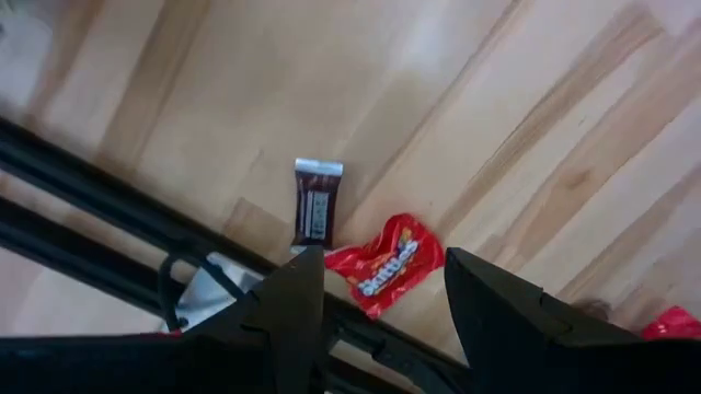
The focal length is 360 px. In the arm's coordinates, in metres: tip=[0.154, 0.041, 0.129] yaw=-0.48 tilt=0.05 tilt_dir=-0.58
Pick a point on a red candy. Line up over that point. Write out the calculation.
Red candy: pixel (383, 267)
Going straight down, the gripper lands at: (359, 157)
Gap right in the image ≈ 0.016 m
Gap up in the image ≈ -0.077 m
Image right, in the arm's axes = (cos(yaw), sin(yaw)) = (cos(-0.48), sin(-0.48)) = (0.887, -0.462)
Image up, in the arm's axes = (-sin(yaw), cos(yaw)) = (0.462, 0.887)
Move = gap right × image right + gap up × image up = 0.016 × (0.887, -0.462) + (-0.077) × (0.462, 0.887) = (-0.021, -0.076) m
Goal = tip + move = (0.154, 0.041) + (-0.021, -0.076) = (0.133, -0.035) m
Distance to move = √((-0.021)² + (-0.076)²) = 0.079 m
Lined up before the move (within 0.02 m)? 0.079 ≥ 0.02, so no
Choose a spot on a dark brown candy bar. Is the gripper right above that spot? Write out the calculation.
Dark brown candy bar: pixel (318, 174)
Going straight down, the gripper lands at: (359, 157)
Gap right in the image ≈ -0.027 m
Gap up in the image ≈ -0.008 m
Image right, in the arm's axes = (cos(yaw), sin(yaw)) = (cos(-0.48), sin(-0.48)) = (0.887, -0.462)
Image up, in the arm's axes = (-sin(yaw), cos(yaw)) = (0.462, 0.887)
Move = gap right × image right + gap up × image up = -0.027 × (0.887, -0.462) + (-0.008) × (0.462, 0.887) = (-0.028, 0.005) m
Goal = tip + move = (0.154, 0.041) + (-0.028, 0.005) = (0.126, 0.046) m
Distance to move = √((-0.028)² + 0.005²) = 0.028 m
Lined up (within 0.02 m)? 0.028 ≥ 0.02, so no
